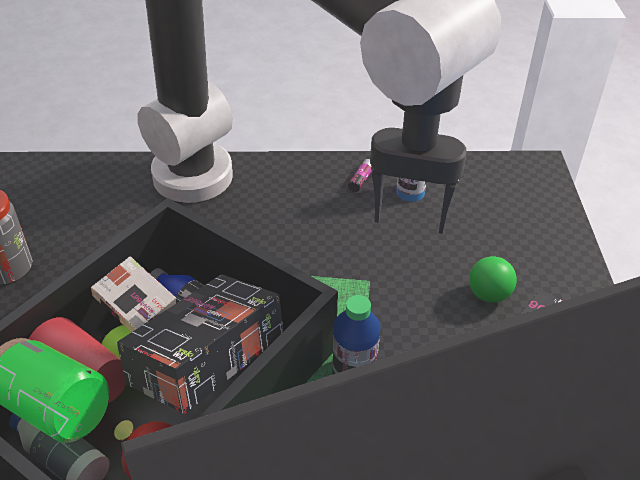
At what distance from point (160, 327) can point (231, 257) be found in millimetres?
199

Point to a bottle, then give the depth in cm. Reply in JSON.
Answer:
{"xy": [355, 335], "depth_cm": 93.5}

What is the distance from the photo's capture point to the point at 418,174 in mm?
900

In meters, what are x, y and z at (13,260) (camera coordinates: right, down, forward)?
(-0.445, 0.030, 1.108)

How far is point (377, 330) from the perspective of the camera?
0.948 m

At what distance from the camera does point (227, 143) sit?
2490 mm

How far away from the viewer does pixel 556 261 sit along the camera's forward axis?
117.8cm

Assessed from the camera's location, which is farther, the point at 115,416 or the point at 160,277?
the point at 160,277

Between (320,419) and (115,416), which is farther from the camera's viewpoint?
(115,416)

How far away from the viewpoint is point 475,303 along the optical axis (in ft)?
3.655

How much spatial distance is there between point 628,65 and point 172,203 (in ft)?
7.611

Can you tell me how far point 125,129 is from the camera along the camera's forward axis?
8.336 feet

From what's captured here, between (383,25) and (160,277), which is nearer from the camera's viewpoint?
(383,25)

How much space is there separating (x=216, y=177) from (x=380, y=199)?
390 mm

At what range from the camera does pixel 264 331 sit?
0.920m

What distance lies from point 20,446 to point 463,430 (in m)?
0.646

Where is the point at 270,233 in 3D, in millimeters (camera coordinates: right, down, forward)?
(-79, -10, 1217)

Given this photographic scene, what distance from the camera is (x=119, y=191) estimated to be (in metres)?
1.289
